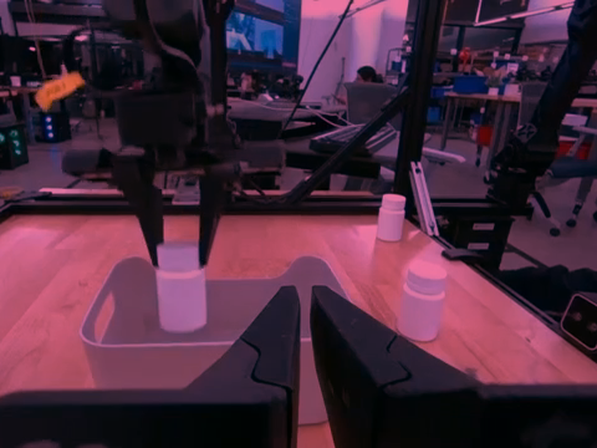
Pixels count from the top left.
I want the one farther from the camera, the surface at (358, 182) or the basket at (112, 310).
The surface at (358, 182) is farther.

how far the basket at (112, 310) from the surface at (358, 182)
approx 33.4 inches

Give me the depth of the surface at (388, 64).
Roughly 141.6 inches from the viewpoint.

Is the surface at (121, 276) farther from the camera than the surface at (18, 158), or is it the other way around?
The surface at (18, 158) is further.

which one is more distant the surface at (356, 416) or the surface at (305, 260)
The surface at (305, 260) is farther.

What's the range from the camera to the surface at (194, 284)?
Its depth is about 12.9 inches.

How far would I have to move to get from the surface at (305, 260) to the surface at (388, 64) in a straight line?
About 141.4 inches, straight-line.

